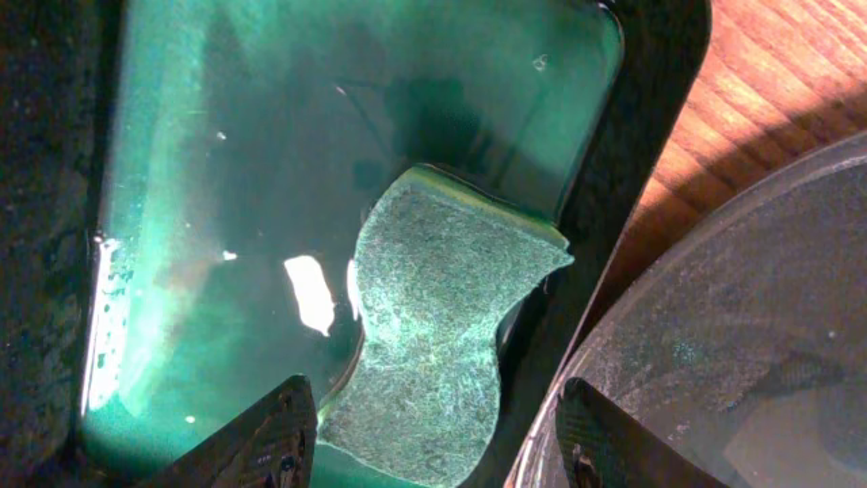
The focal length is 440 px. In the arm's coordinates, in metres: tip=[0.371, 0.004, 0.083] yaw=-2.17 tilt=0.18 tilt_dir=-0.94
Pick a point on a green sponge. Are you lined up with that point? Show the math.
Green sponge: at (434, 312)
Spot straight below the gripper: (423, 288)
Error right in the image ~ 0.004 m
Error up in the image ~ -0.009 m
Image right, in the arm's axes = (cos(yaw), sin(yaw)) = (cos(-2.17), sin(-2.17)) = (-0.564, -0.826)
Image up, in the arm's axes = (-sin(yaw), cos(yaw)) = (0.826, -0.564)
Move = error right * image right + error up * image up = 0.004 * (-0.564, -0.826) + (-0.009) * (0.826, -0.564) = (-0.010, 0.002) m
Goal = tip + move = (0.371, 0.004) + (-0.010, 0.002) = (0.361, 0.006) m
Distance to move = sqrt((-0.010)**2 + 0.002**2) = 0.010 m
Lined up (within 0.02 m)? 0.010 < 0.02, so yes
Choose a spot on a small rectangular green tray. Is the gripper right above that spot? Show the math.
Small rectangular green tray: at (650, 122)
Spot straight below the gripper: (423, 288)
Error right in the image ~ 0.073 m
Error up in the image ~ 0.058 m
Image right, in the arm's axes = (cos(yaw), sin(yaw)) = (cos(-2.17), sin(-2.17)) = (-0.564, -0.826)
Image up, in the arm's axes = (-sin(yaw), cos(yaw)) = (0.826, -0.564)
Move = error right * image right + error up * image up = 0.073 * (-0.564, -0.826) + 0.058 * (0.826, -0.564) = (0.007, -0.093) m
Goal = tip + move = (0.371, 0.004) + (0.007, -0.093) = (0.378, -0.089) m
Distance to move = sqrt(0.007**2 + (-0.093)**2) = 0.093 m
Lined up (within 0.02 m)? 0.093 >= 0.02, so no
